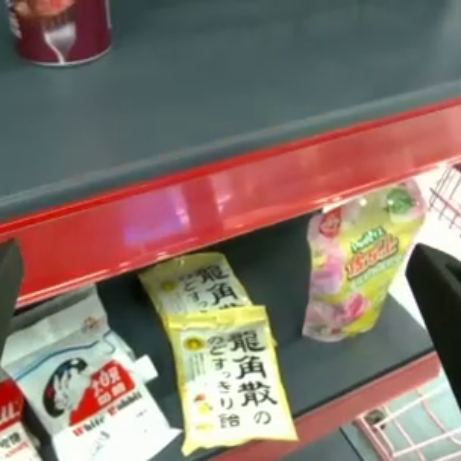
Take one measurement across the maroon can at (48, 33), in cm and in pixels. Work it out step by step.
Actual span: about 6.0 cm
Edges: (14, 33), (109, 33)
Apparent span = 109 - 14 = 95 px
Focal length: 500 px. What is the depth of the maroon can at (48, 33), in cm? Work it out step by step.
Depth = focal length * actual span / apparent span = 500 * 6.0 / 95 = 31.6 cm
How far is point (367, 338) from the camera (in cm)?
67.2
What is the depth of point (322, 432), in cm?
62.3
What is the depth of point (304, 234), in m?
0.796
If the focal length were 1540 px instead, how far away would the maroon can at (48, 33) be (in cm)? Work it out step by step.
Depth = focal length * actual span / apparent span = 1540 * 6.0 / 95 = 97.3 cm
